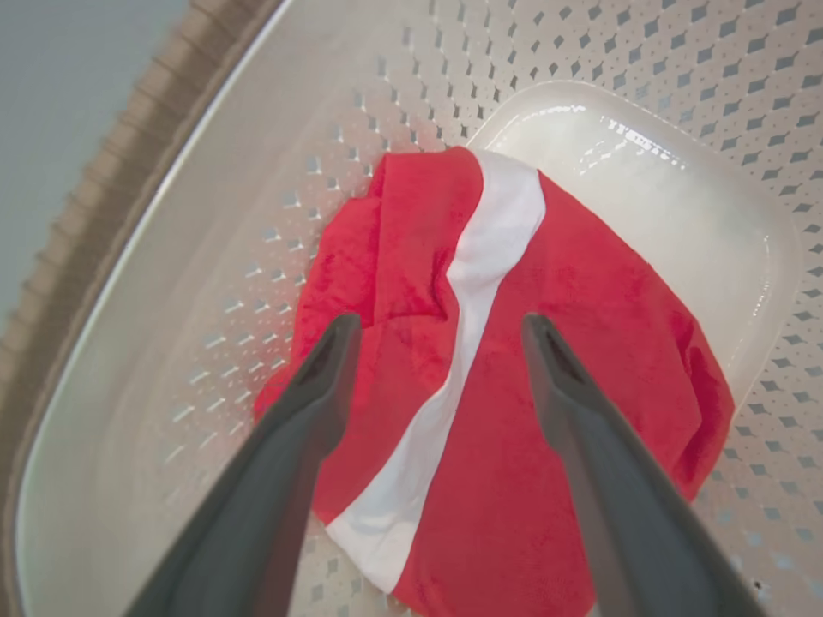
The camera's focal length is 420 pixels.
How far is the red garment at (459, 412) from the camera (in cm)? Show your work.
Physical size ≈ 17.5 cm
Edge pixels: (338, 543), (620, 240)
Size in pixels = √((620 − 338)² + (543 − 240)²) = 414 px
Depth = focal length × physical size ÷ size in pixels = 420 × 17.5 ÷ 414 = 17.8 cm
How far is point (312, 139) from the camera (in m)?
0.135
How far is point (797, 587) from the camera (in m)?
0.127
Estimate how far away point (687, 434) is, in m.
0.160
